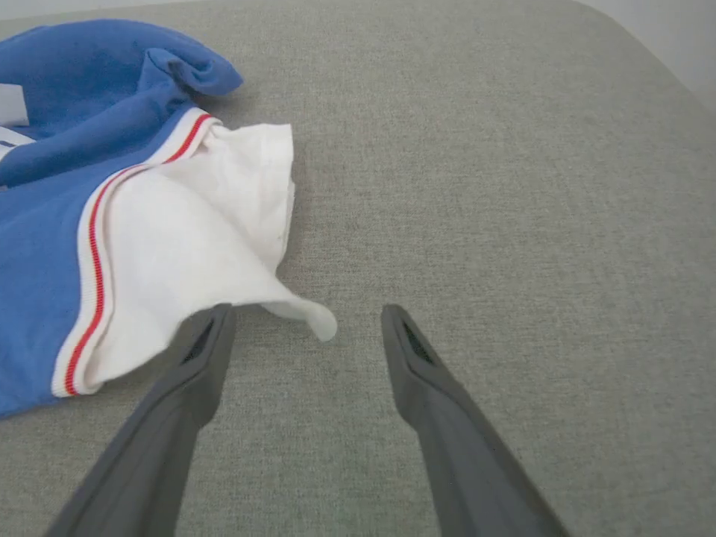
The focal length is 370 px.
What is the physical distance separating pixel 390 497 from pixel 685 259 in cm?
18.9

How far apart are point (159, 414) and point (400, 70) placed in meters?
0.269

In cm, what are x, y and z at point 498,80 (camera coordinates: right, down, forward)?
(9.9, -13.4, 27.2)

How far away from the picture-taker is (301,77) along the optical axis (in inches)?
9.79

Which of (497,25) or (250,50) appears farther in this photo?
(497,25)

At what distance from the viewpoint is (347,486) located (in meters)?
0.139

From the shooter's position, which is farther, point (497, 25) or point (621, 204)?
point (497, 25)

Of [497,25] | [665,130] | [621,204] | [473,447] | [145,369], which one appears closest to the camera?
[473,447]

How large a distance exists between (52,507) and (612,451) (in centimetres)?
21.9

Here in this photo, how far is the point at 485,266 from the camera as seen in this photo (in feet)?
0.605

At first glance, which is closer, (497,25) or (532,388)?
(532,388)

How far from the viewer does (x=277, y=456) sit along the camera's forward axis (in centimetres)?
14.0

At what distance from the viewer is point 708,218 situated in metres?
0.222

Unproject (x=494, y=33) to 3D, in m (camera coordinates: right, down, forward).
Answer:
(0.112, -0.195, 0.317)

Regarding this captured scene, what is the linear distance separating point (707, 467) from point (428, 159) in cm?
18.2

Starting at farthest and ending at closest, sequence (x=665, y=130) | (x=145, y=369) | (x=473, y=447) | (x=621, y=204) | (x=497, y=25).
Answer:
(x=497, y=25) → (x=665, y=130) → (x=621, y=204) → (x=145, y=369) → (x=473, y=447)

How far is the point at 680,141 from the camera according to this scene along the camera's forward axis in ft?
0.854

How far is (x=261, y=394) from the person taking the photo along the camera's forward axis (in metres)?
0.148

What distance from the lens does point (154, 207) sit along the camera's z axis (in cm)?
14.6

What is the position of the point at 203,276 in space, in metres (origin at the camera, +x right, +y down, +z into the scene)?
(-0.059, 0.003, 0.134)

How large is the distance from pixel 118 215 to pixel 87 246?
19 millimetres

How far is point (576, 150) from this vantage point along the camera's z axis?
23.8cm

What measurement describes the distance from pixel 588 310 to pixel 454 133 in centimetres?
12.2
